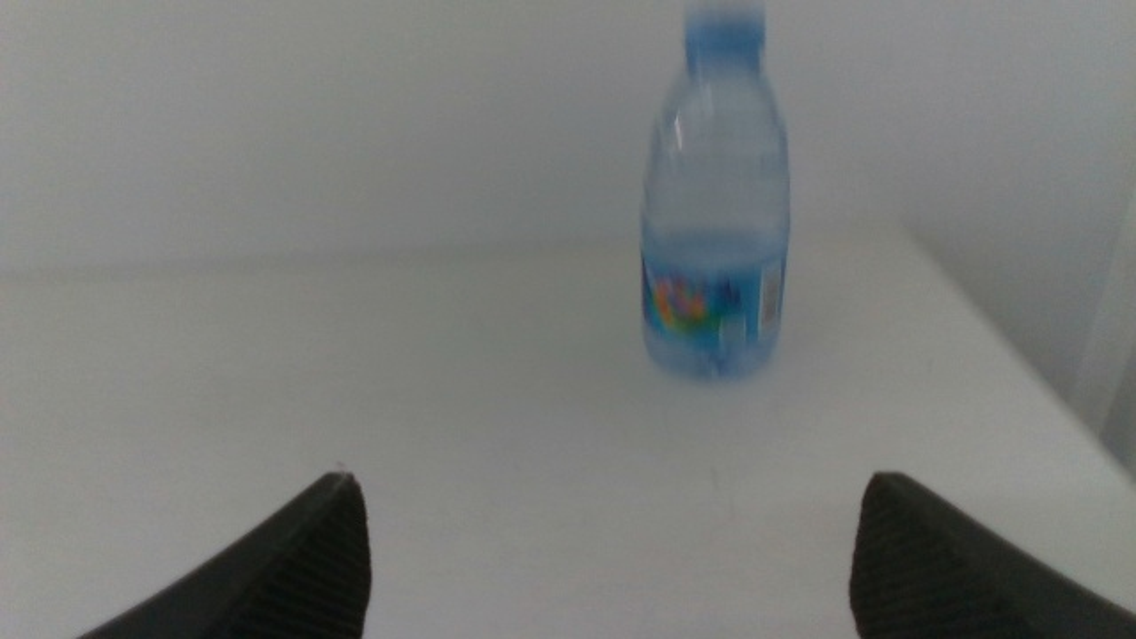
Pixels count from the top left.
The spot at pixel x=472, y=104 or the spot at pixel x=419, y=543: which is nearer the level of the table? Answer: The spot at pixel x=419, y=543.
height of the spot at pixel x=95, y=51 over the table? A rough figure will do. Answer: 14 cm.
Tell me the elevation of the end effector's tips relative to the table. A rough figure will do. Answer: 14 cm.
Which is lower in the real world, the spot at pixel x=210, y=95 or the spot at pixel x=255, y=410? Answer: The spot at pixel x=255, y=410.
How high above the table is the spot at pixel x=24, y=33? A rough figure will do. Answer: 15 cm.
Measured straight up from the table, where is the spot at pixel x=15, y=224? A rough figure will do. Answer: 4 cm.
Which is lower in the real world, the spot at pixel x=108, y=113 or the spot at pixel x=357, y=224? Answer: The spot at pixel x=357, y=224.
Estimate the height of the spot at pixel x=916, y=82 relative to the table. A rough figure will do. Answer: 9 cm.
